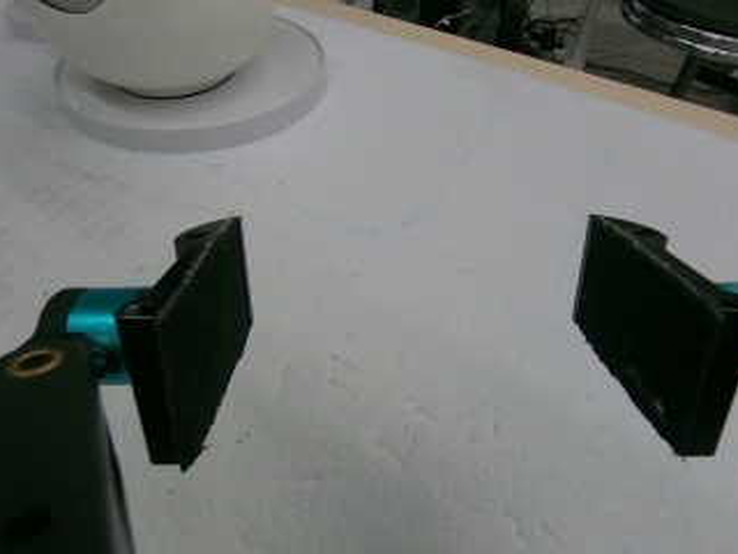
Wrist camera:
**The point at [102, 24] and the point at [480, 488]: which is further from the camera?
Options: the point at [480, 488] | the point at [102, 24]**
the point at [102, 24]

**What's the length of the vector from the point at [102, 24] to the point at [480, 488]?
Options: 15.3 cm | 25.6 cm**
25.6 cm

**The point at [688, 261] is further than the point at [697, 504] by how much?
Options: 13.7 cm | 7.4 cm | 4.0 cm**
7.4 cm

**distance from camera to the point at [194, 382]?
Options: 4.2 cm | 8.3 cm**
8.3 cm

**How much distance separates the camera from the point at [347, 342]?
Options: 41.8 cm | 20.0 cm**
20.0 cm

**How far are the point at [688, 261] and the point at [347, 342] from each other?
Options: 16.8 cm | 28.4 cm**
16.8 cm

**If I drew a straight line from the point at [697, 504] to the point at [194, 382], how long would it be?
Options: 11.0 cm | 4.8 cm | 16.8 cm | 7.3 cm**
16.8 cm

